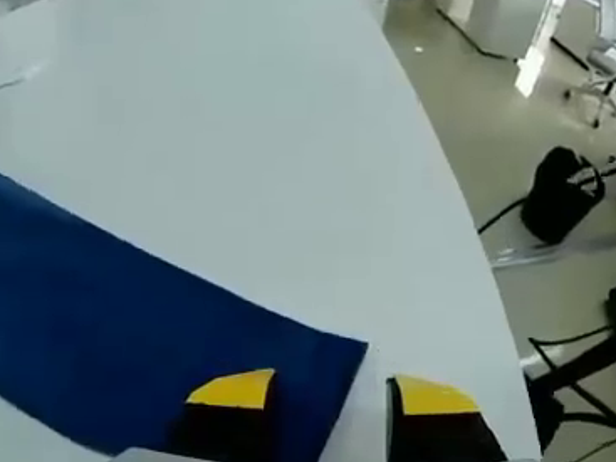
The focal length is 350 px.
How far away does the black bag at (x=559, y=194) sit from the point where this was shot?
Somewhere near 99.9 cm.
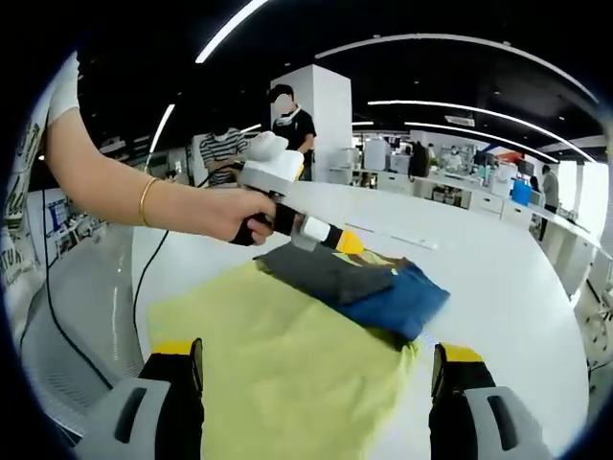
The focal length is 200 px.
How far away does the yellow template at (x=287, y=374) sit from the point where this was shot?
Somewhere near 18.3 cm.
